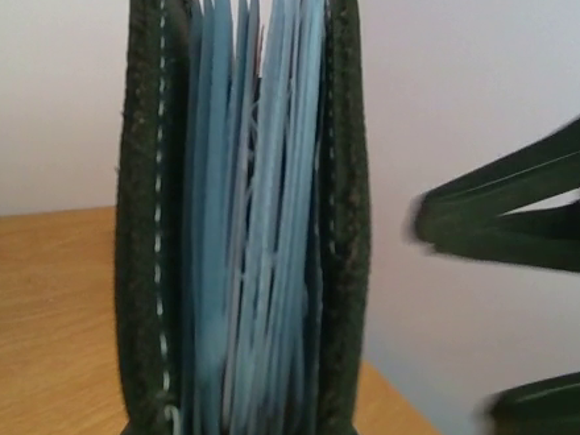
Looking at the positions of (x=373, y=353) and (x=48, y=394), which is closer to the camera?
(x=48, y=394)

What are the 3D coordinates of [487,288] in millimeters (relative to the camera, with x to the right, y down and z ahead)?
(273, 98, 752)

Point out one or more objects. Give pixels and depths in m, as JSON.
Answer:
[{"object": "holder", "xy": [149, 219], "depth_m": 0.052}]

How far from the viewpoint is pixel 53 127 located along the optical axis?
0.616 m

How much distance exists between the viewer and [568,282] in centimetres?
69.9

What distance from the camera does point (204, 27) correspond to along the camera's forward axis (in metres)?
0.060

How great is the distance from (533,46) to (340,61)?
0.730m

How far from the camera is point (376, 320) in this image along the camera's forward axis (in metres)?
0.841

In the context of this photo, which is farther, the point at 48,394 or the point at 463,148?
the point at 463,148

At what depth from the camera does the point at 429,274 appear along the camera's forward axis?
79.2 centimetres

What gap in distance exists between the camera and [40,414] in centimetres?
45.9

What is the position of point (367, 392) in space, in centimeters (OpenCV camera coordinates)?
(10.7, 24.5, 74.6)

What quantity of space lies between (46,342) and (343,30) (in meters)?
0.554

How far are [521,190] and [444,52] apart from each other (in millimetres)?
686

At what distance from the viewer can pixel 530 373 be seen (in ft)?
2.401

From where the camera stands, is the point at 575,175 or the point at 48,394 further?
the point at 48,394

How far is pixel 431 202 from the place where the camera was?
0.128 m
